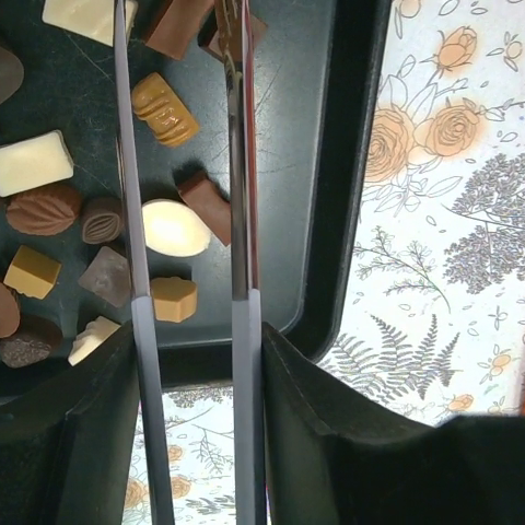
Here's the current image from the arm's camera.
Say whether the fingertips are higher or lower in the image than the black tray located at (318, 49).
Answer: lower
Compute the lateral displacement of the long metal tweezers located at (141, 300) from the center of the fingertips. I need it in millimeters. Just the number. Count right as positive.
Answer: -15
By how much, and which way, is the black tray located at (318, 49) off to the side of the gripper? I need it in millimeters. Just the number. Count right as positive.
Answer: 53
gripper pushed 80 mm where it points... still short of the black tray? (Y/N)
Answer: Y
